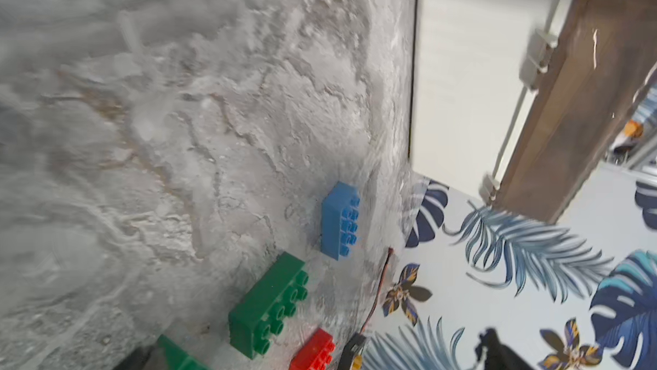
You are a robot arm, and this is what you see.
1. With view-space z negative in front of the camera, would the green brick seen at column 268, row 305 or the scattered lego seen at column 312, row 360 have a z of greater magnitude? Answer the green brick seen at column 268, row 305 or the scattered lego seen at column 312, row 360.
the scattered lego
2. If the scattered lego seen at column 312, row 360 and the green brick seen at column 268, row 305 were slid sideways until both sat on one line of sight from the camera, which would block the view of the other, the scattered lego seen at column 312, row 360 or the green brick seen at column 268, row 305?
the green brick
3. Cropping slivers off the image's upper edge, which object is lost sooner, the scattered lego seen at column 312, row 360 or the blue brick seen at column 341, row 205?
the blue brick
